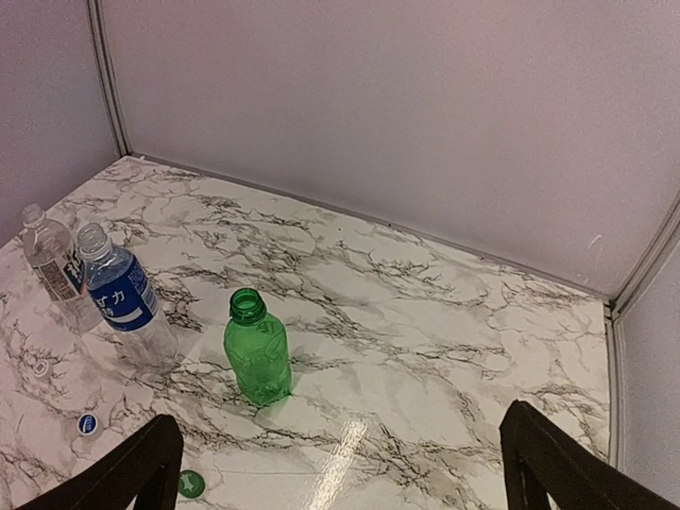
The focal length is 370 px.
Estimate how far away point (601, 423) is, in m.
0.35
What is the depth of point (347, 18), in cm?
45.8
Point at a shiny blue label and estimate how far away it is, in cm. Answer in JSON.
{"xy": [125, 302], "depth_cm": 31.0}
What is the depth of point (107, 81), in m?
0.73
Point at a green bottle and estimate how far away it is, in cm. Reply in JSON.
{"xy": [256, 342], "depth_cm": 30.9}
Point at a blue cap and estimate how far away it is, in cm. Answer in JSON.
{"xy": [88, 424], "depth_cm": 32.5}
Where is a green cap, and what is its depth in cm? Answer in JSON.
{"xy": [192, 483], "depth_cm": 29.9}
